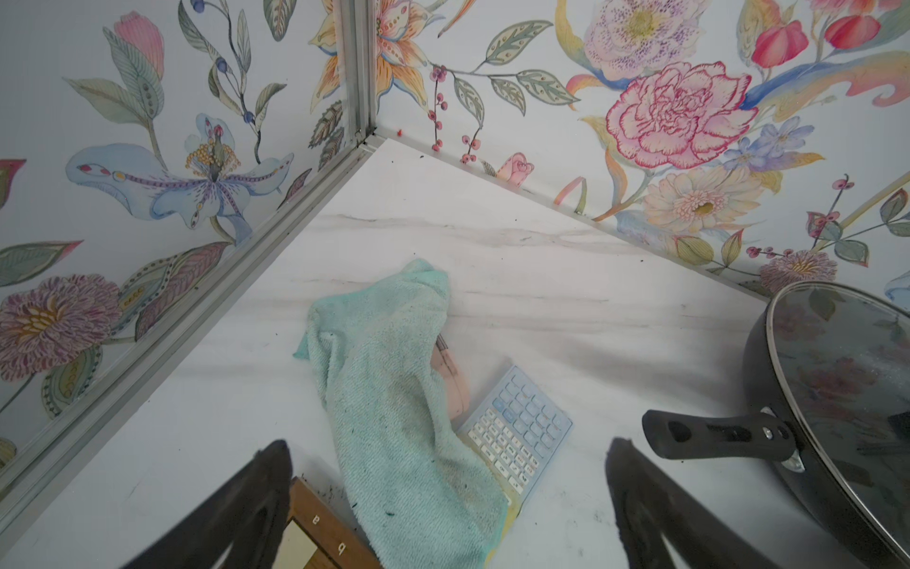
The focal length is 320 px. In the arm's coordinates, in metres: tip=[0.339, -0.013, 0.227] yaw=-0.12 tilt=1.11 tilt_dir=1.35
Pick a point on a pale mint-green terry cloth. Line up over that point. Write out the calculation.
Pale mint-green terry cloth: at (424, 494)
Going straight down, the gripper lands at: (404, 498)
Offset right in the picture ≈ 0.016 m
Offset up in the picture ≈ 0.003 m
Picture right, in the arm's axes = (cos(yaw), sin(yaw)) = (cos(-0.12), sin(-0.12)) = (0.993, -0.120)
Picture up, in the arm's axes = (-sin(yaw), cos(yaw)) = (0.120, 0.993)
Move = offset right × picture right + offset up × picture up = 0.016 × (0.993, -0.120) + 0.003 × (0.120, 0.993) = (0.016, 0.001) m
Goal = tip + move = (0.339, -0.013) + (0.016, 0.001) = (0.355, -0.012) m
Distance to move = √(0.016² + 0.001²) = 0.016 m
Lined up before the move (within 0.02 m)? 0.016 < 0.02, so yes
